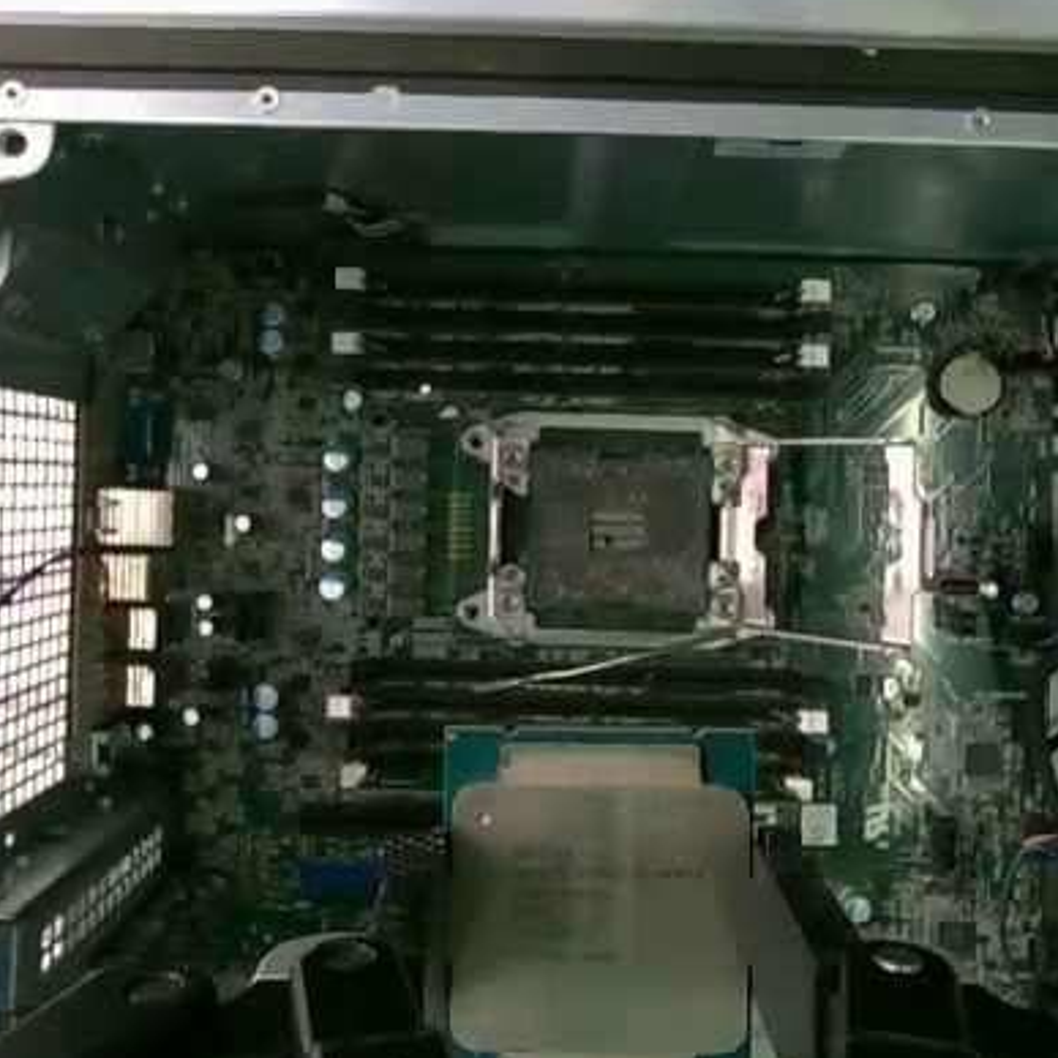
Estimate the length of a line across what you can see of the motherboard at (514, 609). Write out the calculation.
Physical size ≈ 29.6 cm
Endpoints: (110, 598), (1042, 624)
Apparent size = √((1042 − 110)² + (624 − 598)²) = 932 px
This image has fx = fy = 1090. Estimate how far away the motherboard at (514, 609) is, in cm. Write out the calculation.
Distance = focal length × physical size / apparent size = 1090 × 29.6 / 932 = 34.6 cm
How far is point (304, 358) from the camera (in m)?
0.355
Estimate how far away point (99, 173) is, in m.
0.255
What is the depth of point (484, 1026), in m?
0.152
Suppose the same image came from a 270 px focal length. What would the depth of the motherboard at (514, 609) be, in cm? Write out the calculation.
Distance = focal length × physical size / apparent size = 270 × 29.6 / 932 = 8.6 cm
